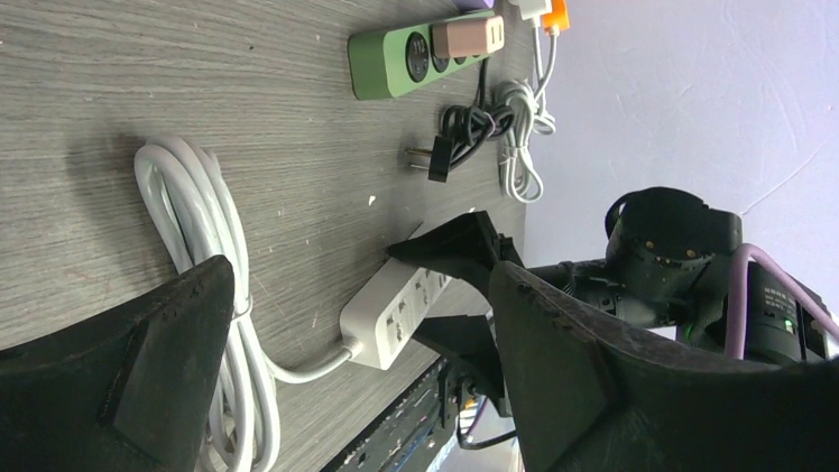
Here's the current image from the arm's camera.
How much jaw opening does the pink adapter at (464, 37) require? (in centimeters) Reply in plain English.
For the pink adapter at (464, 37), the width is 3 centimeters.
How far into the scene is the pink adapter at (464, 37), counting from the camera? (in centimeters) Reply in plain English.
From the viewpoint of this photo, the pink adapter at (464, 37) is 36 centimeters away.
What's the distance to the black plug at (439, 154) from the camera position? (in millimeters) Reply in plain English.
The black plug at (439, 154) has a depth from the camera of 407 millimeters.
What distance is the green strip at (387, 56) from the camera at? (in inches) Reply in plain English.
The depth of the green strip at (387, 56) is 13 inches.
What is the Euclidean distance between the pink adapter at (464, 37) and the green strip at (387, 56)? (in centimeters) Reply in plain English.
In the real scene, the pink adapter at (464, 37) and the green strip at (387, 56) are separated by 7 centimeters, point to point.
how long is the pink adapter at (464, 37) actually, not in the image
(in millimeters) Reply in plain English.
End to end, the pink adapter at (464, 37) spans about 54 millimeters.
